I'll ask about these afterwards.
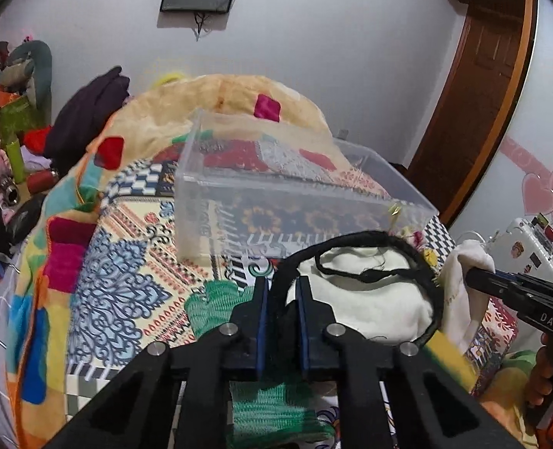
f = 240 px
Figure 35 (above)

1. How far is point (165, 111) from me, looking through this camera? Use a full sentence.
Point (165, 111) lies at roughly 564 millimeters from the camera.
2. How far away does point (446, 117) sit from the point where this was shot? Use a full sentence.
From the look of it, point (446, 117) is 1587 millimeters from the camera.
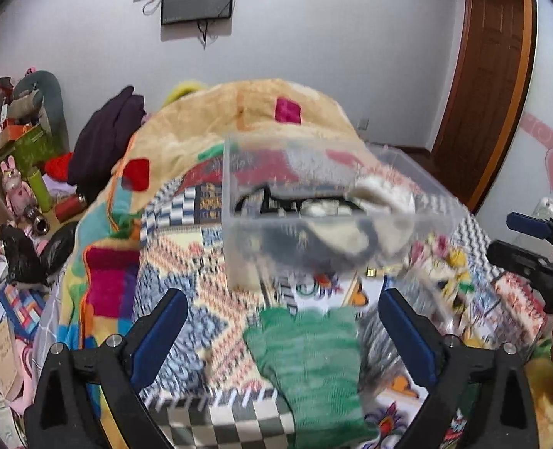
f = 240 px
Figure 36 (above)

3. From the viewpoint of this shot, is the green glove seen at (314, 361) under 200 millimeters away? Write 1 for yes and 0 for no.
1
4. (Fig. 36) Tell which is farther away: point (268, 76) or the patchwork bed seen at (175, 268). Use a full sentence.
Out of point (268, 76) and the patchwork bed seen at (175, 268), the one further from the camera is point (268, 76).
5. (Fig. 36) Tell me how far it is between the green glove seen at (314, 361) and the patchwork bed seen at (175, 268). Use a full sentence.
A straight line from the green glove seen at (314, 361) to the patchwork bed seen at (175, 268) would be 147 millimeters long.
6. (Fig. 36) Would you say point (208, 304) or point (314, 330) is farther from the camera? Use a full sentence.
Of the pair point (208, 304) and point (314, 330), the one farther out is point (208, 304).
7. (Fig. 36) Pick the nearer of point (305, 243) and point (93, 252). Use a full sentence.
The nearer to the camera, of point (305, 243) and point (93, 252), is point (305, 243).
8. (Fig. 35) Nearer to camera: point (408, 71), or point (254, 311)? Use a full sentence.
Checking point (408, 71) against point (254, 311), the one with less depth is point (254, 311).
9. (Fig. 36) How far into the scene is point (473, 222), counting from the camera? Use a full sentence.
Point (473, 222) sits 334 millimeters from the camera.
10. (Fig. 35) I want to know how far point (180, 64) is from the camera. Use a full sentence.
Along the camera's viewing axis, point (180, 64) is 1103 millimeters out.
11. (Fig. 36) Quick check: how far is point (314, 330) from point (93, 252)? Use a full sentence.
distance from point (314, 330) to point (93, 252) is roughly 408 millimeters
